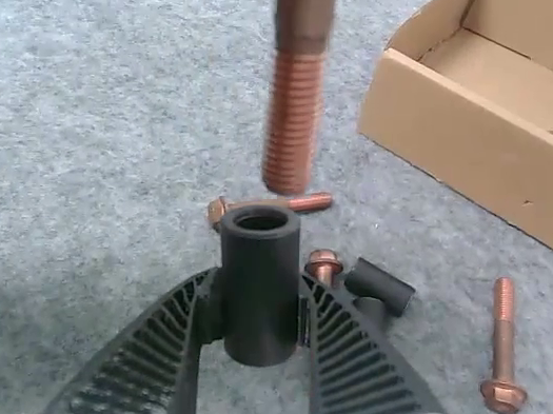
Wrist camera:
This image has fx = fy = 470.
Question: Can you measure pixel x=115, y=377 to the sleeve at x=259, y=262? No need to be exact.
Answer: roughly 3 cm

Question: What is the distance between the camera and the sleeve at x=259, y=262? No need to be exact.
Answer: roughly 10 cm

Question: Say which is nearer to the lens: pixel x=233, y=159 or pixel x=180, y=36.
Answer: pixel x=233, y=159

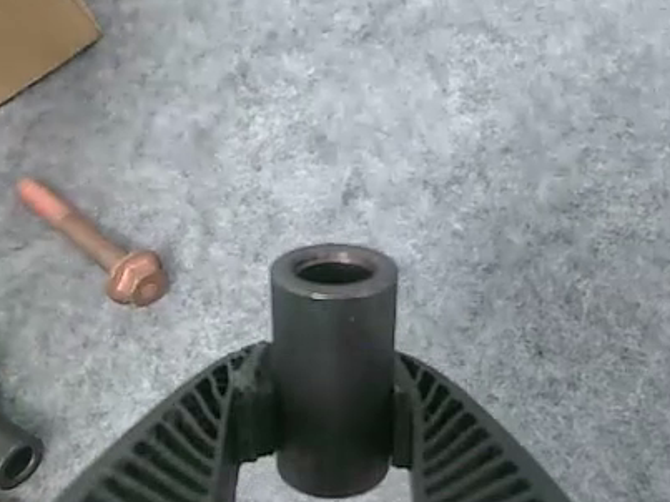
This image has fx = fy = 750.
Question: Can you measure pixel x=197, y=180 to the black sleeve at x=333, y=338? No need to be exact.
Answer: roughly 19 cm

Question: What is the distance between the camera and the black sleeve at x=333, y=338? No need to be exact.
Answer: roughly 10 cm

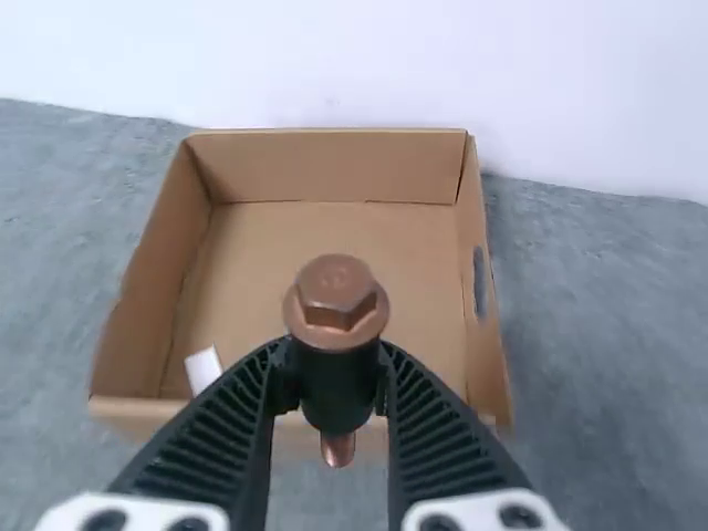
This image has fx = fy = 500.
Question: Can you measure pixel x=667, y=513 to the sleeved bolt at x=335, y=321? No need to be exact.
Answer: roughly 25 cm

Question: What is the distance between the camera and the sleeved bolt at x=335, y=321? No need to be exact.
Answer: roughly 10 cm

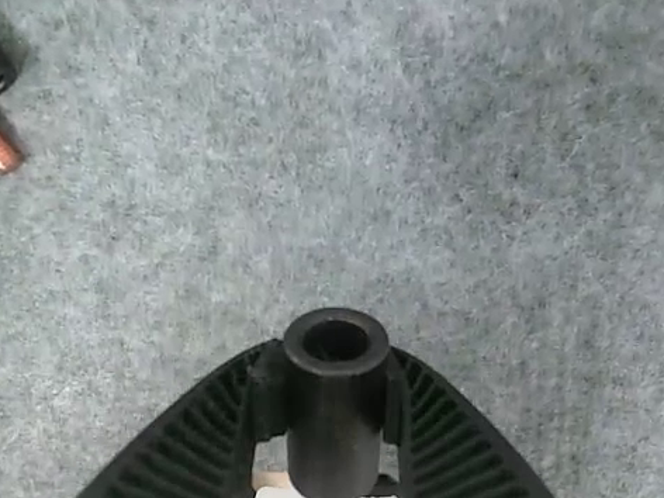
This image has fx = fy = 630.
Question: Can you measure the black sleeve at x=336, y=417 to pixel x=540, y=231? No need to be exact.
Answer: roughly 12 cm

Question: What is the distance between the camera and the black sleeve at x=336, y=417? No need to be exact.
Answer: roughly 12 cm

